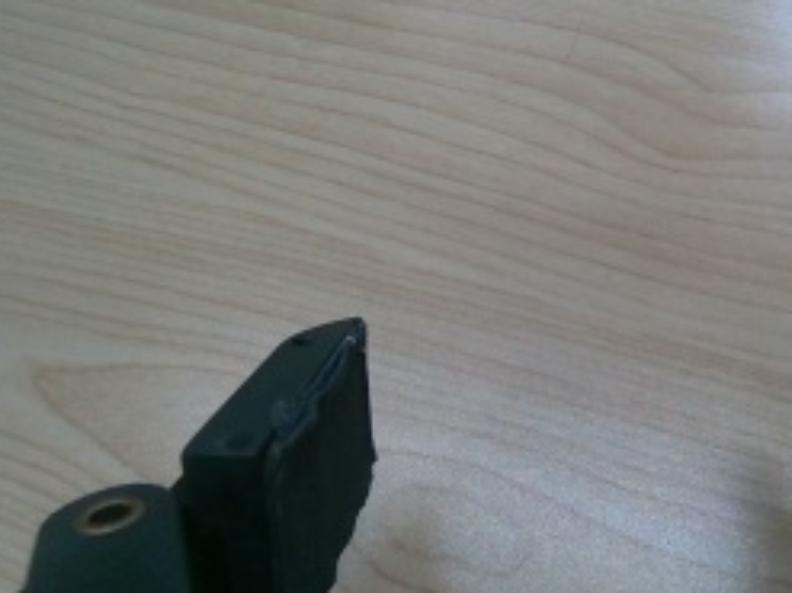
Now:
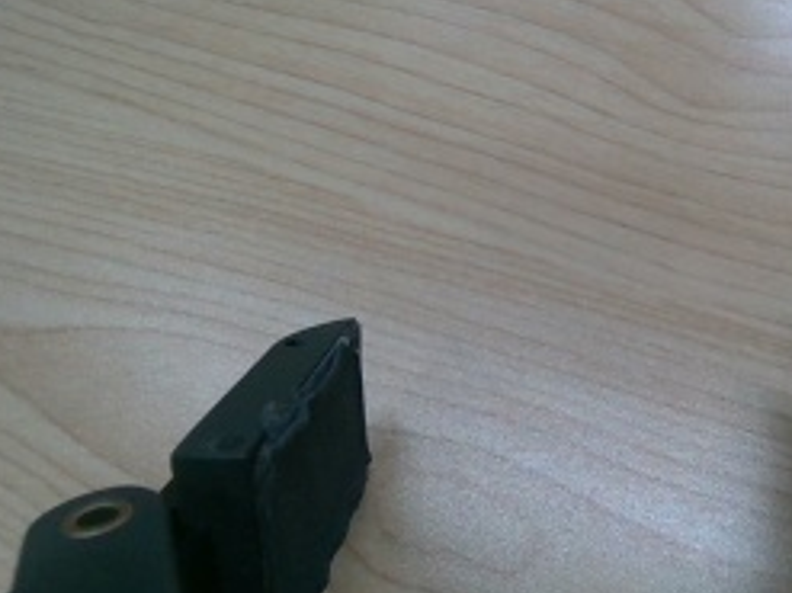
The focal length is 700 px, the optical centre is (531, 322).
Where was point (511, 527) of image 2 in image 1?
[504, 534]
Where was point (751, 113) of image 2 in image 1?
[723, 162]
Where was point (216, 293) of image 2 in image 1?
[245, 333]
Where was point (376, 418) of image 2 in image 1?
[384, 440]
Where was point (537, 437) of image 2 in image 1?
[527, 455]
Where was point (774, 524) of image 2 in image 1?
[739, 529]
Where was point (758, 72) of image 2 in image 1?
[729, 124]
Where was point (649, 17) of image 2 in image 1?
[630, 77]
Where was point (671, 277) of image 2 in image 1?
[648, 310]
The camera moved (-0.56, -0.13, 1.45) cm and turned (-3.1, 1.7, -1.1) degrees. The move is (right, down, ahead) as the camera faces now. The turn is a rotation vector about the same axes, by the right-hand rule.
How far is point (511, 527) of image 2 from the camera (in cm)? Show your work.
Match in image 1: (504, 534)
Lens distortion: small
With the camera's turn undone = (504, 534) rotated by (3.1, -1.7, 1.1) degrees = (480, 493)
Parallax in y = 493 - 527 = -34 px
Pixels from centre = 493 - 322 = 171 px
Depth = (focal length · move down - pixels from centre · move ahead) / parallax = (700 · (-0.13) - 171 · 1.45) / (-34) = (-91 - 247.95) / (-34) = -338.95 / (-34) = 10.0 cm
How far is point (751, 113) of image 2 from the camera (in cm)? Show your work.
Match in image 1: (723, 162)
Lens distortion: small
With the camera's turn undone = (723, 162) rotated by (3.1, -1.7, 1.1) degrees = (707, 127)
Parallax in x = 707 - 751 = -44 px
Pixels from centre = 707 - 531 = 176 px
Depth = (focal length · move right - pixels from centre · move ahead) / parallax = (700 · (-0.56) - 176 · 1.45) / (-44) = (-392 - 255.2) / (-44) = -647.2 / (-44) = 14.7 cm
